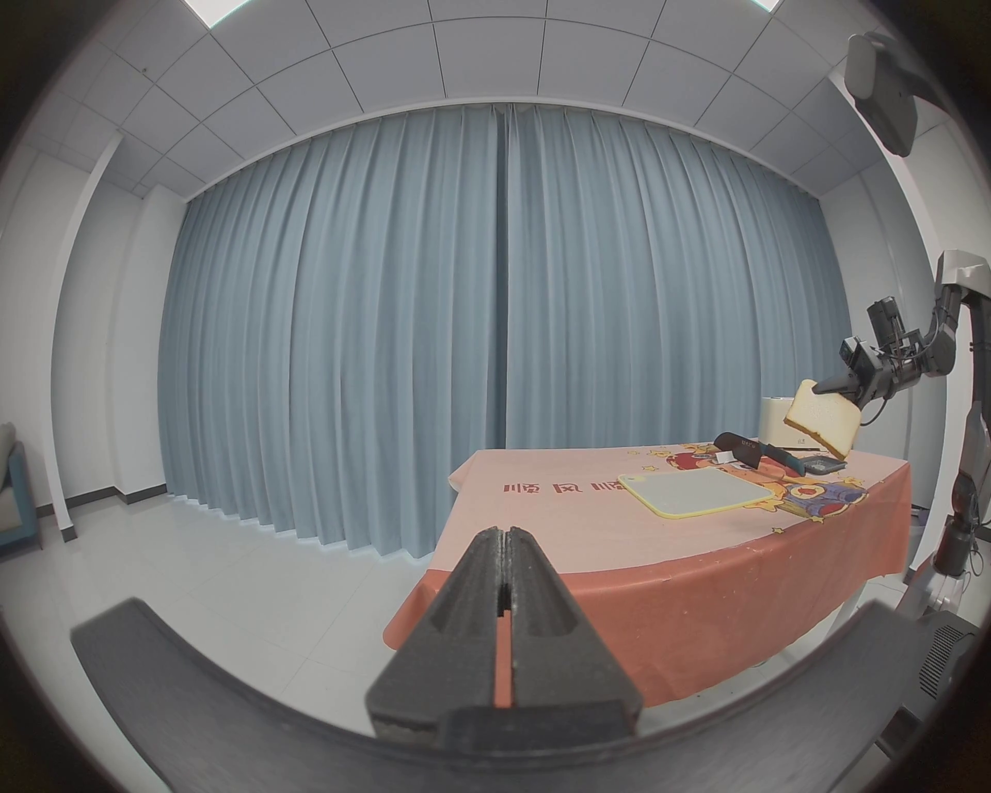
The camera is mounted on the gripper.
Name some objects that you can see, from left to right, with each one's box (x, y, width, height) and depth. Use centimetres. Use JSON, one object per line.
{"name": "blue curtain", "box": [158, 107, 346, 449], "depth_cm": 131.3}
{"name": "blue curtain", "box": [506, 106, 344, 342], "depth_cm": 123.2}
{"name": "white cutting board", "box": [618, 467, 156, 51], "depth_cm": 38.8}

